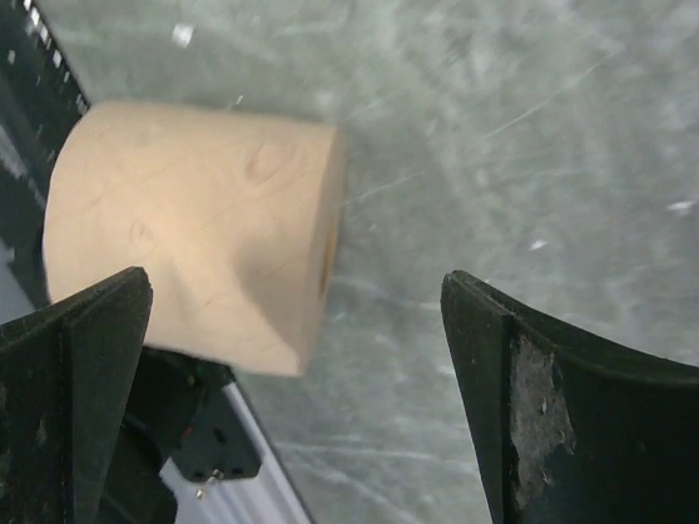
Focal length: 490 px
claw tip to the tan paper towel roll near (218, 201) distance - 5cm
